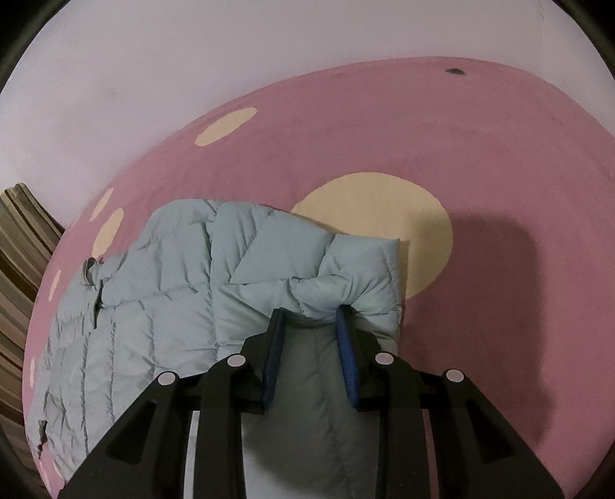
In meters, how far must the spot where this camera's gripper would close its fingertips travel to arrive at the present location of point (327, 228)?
0.06

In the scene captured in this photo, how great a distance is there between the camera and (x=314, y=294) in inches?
4.35

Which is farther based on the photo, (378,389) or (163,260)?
(163,260)

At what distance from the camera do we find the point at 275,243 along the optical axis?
135mm

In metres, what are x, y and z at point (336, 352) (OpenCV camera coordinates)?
(0.011, 0.043, 0.100)

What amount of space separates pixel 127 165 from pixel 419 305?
2.456ft

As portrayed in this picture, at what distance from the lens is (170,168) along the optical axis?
1.005 ft

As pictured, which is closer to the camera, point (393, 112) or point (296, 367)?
point (296, 367)

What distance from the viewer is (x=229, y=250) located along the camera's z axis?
0.14 m

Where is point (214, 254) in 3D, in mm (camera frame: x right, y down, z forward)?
(-63, -2, 144)

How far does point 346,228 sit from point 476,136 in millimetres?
162

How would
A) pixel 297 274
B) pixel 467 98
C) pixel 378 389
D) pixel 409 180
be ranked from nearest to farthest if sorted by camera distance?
pixel 378 389 < pixel 297 274 < pixel 409 180 < pixel 467 98

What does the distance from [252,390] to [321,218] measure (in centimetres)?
11.6

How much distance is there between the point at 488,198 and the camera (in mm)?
126

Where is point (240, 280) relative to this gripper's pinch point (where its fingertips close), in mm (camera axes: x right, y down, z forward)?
(-41, -23, 0)

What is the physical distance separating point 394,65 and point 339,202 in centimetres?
35.6

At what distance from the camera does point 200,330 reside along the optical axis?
0.12m

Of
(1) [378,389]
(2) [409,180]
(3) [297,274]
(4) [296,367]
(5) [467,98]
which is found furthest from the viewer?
(5) [467,98]

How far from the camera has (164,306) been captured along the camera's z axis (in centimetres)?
13.7

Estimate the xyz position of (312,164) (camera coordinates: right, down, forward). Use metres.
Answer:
(0.000, -0.079, 0.193)

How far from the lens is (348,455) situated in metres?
0.07

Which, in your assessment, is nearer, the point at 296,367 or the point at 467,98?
the point at 296,367

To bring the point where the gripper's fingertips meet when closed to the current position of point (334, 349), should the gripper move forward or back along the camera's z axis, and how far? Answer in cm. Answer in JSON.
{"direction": "back", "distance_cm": 2.7}

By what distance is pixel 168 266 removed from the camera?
0.504 feet

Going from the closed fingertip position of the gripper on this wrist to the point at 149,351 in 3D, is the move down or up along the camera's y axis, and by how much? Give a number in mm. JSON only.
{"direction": "down", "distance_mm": 26}

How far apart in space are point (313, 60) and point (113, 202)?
49.9 centimetres

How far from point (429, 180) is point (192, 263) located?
17.4 cm
